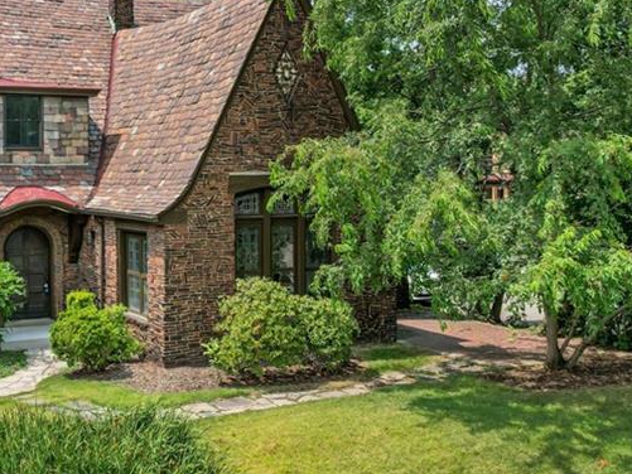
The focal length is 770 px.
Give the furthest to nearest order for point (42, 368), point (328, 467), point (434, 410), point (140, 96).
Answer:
1. point (140, 96)
2. point (42, 368)
3. point (434, 410)
4. point (328, 467)

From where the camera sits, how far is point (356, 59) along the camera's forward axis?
12.6m

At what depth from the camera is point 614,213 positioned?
12.6 metres

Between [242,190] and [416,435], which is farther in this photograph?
[242,190]

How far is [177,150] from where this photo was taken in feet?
48.4

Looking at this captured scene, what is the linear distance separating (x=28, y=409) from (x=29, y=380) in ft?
13.2

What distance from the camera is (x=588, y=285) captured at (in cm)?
1003

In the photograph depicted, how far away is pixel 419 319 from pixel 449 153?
31.3 ft

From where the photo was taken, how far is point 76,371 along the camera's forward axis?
45.0ft

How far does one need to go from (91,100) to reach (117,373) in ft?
27.2

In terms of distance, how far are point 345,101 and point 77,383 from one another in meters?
7.44

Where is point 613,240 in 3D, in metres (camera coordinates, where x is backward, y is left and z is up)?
(-10.90, -4.01, -0.02)

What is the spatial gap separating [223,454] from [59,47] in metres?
14.1

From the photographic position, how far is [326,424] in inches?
433

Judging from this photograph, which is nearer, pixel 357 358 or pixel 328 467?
pixel 328 467

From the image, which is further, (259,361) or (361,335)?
(361,335)

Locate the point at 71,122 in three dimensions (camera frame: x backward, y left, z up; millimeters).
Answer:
(-17265, 5701, 2652)

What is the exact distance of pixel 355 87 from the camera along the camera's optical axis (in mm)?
14634

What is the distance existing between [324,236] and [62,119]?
26.6 ft

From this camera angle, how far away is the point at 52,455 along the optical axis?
780cm

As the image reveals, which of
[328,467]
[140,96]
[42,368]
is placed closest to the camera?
[328,467]

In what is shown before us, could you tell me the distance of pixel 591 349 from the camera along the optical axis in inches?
683

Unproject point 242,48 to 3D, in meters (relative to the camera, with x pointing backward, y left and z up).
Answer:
(-14.51, 1.42, 3.64)
